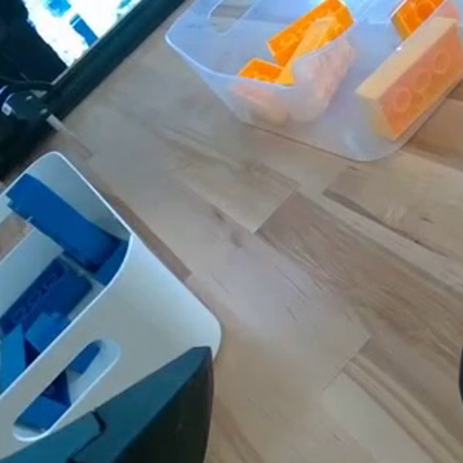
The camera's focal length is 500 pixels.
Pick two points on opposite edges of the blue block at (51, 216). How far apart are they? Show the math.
True span ≈ 7.2 cm
Endpoints: (13, 187), (108, 259)
Apparent span = √((108 - 13)² + (259 - 187)²) = 119 px
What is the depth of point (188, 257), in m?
0.335
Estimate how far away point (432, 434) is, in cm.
19.2
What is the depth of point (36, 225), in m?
0.313
